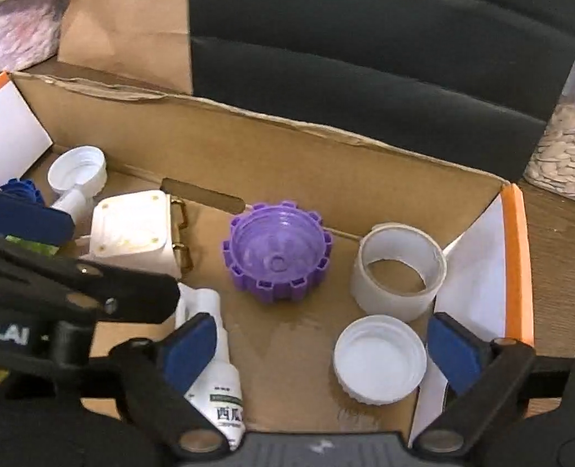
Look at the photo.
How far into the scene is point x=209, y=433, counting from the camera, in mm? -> Somewhere near 60 mm.
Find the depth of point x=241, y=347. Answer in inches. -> Point x=241, y=347 sits about 7.5 in away.
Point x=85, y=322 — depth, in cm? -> Roughly 8.6 cm.
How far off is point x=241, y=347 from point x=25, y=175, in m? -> roughly 0.211 m
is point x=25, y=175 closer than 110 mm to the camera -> No
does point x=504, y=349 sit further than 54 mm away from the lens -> Yes
